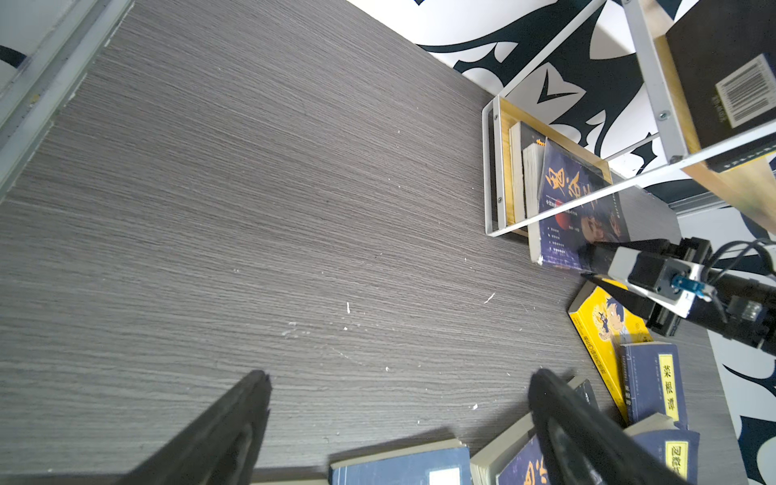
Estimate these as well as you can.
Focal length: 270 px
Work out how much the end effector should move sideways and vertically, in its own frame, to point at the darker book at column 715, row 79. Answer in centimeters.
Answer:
Move 26cm to the right and 9cm up.
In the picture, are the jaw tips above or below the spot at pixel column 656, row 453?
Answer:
The jaw tips appear above the spot at pixel column 656, row 453 in the picture.
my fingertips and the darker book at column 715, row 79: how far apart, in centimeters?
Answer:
My estimate: 33cm.
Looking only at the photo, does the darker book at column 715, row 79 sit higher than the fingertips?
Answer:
Yes.
